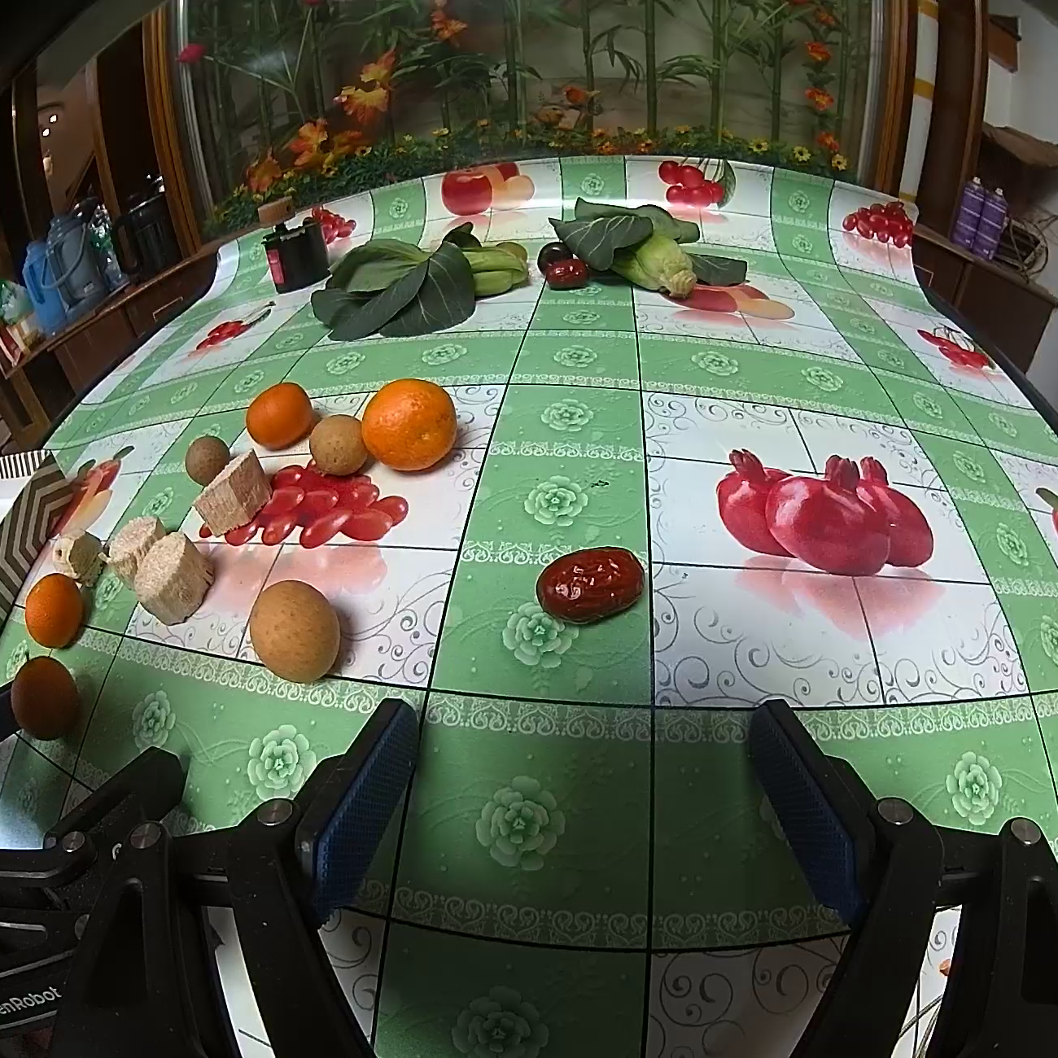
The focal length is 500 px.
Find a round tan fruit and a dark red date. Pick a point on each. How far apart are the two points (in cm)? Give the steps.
Round tan fruit: pixel (294, 626), depth ≈ 11.2 cm
Dark red date: pixel (588, 585), depth ≈ 12.8 cm
Difference in the image plane ≈ 7.5 cm
Depth difference = 12.8 - 11.2 = 1.6 cm
Straight-line distance = √(difference in the image plane² + depth difference²) = √(7.5² + 1.6²) = 7.7 cm
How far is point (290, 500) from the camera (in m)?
0.17
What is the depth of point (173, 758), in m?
0.10
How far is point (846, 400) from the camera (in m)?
0.21
